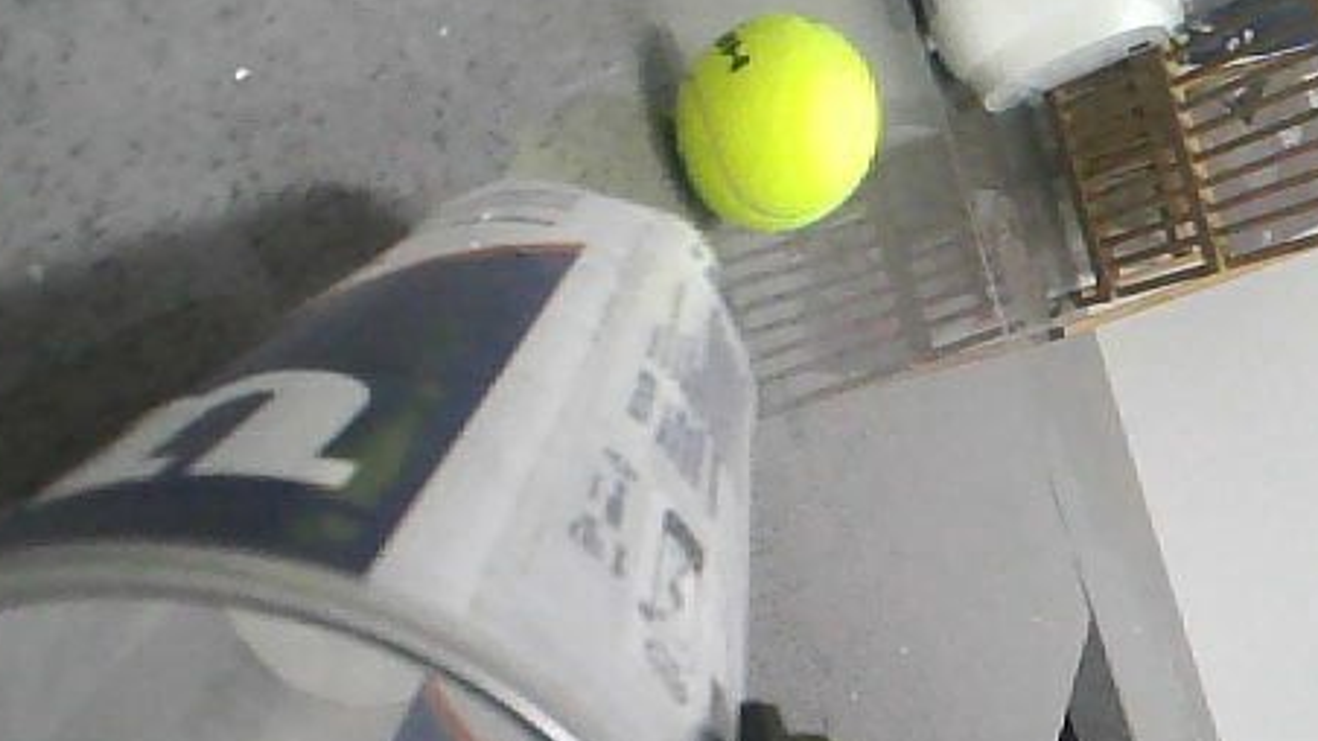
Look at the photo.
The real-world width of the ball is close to 65 mm.
